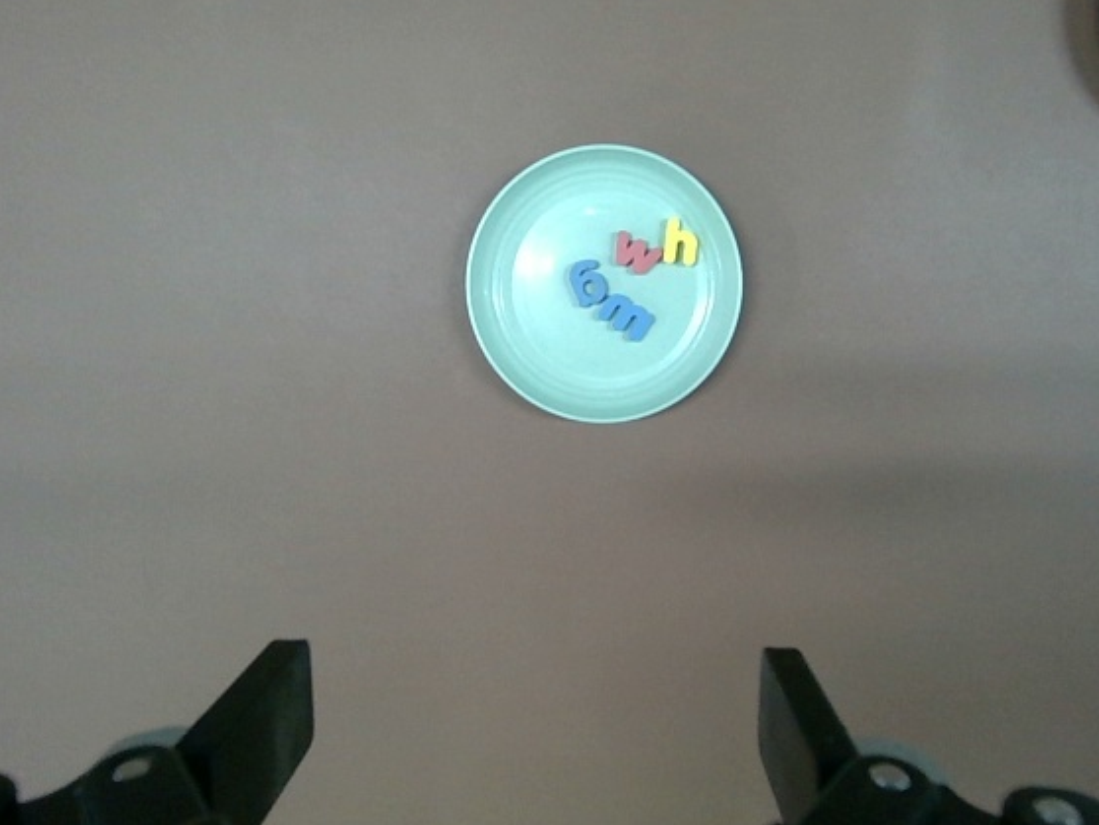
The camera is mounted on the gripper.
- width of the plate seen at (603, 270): 20 centimeters
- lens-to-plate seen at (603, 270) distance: 57 centimeters
